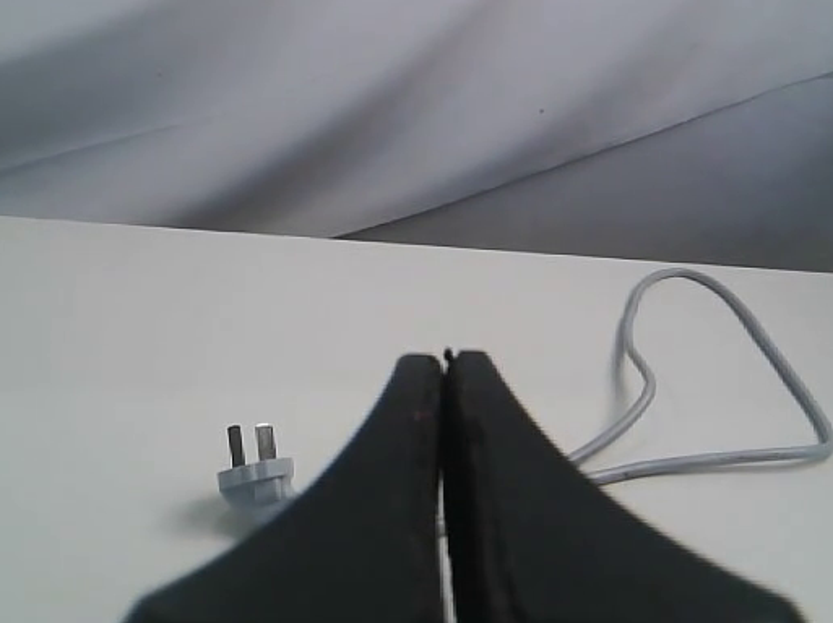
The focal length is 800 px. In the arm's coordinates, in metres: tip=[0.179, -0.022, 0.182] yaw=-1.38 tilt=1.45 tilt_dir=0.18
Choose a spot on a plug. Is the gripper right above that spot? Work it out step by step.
Plug: at (254, 472)
Going straight down, the gripper lands: below the image
Error right in the image ~ -0.067 m
Error up in the image ~ 0.195 m
Image right, in the arm's axes = (cos(yaw), sin(yaw)) = (cos(-1.38), sin(-1.38)) = (0.190, -0.982)
Image up, in the arm's axes = (-sin(yaw), cos(yaw)) = (0.982, 0.190)
Move = error right * image right + error up * image up = -0.067 * (0.190, -0.982) + 0.195 * (0.982, 0.190) = (0.179, 0.103) m
Goal = tip + move = (0.179, -0.022) + (0.179, 0.103) = (0.358, 0.081) m
Distance to move = sqrt(0.179**2 + 0.103**2) = 0.207 m
Lined up (within 0.02 m)? 0.207 >= 0.02, so no
